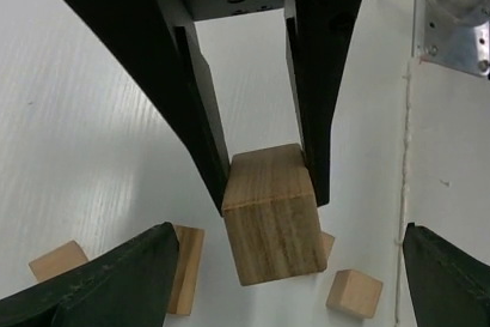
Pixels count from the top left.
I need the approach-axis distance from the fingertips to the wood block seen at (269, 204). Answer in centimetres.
About 0.8 centimetres

